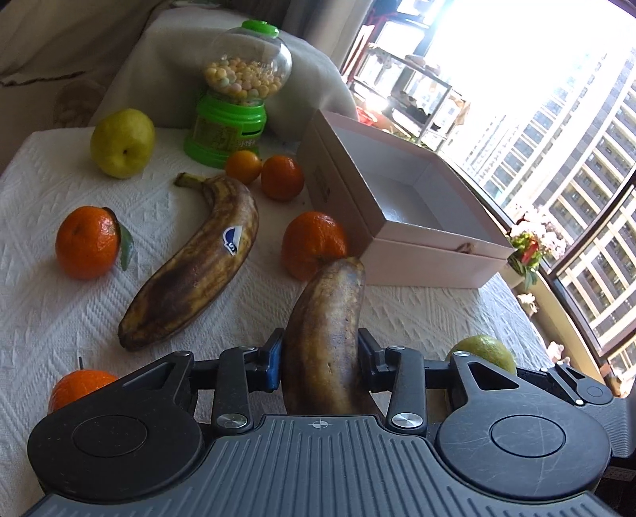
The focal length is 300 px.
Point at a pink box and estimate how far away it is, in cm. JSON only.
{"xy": [367, 193], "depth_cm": 20.9}
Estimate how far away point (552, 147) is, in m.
1.516
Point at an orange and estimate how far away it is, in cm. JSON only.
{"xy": [314, 241], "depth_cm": 19.9}
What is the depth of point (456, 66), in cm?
184.7
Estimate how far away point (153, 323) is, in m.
0.127
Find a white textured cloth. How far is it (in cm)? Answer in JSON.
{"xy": [259, 293], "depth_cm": 19.6}
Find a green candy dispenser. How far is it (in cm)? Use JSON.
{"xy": [246, 63], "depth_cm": 22.2}
